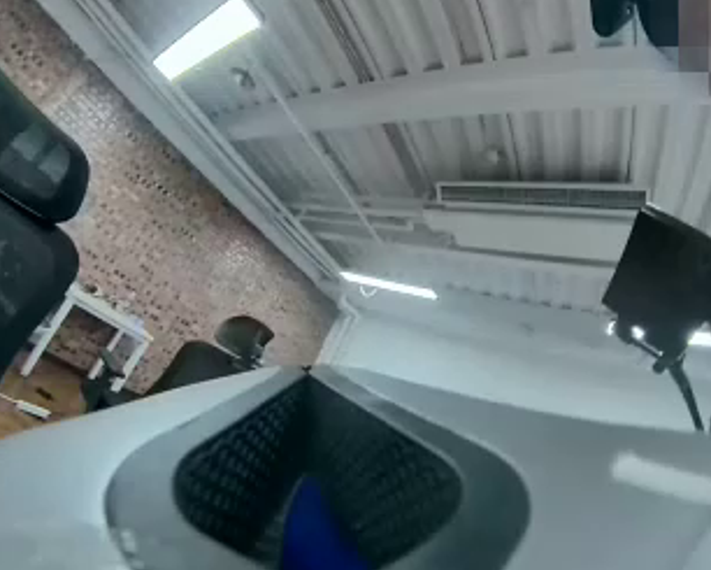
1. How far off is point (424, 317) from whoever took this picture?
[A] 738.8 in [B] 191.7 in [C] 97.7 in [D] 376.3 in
[B]
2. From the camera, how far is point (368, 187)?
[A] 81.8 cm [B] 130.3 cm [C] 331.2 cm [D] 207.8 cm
[C]
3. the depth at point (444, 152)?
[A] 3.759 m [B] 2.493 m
[B]
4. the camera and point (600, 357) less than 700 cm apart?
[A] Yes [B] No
[A]
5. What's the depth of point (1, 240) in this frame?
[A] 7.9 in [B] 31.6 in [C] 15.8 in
[C]
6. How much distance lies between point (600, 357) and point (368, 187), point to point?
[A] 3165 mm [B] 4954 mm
[A]
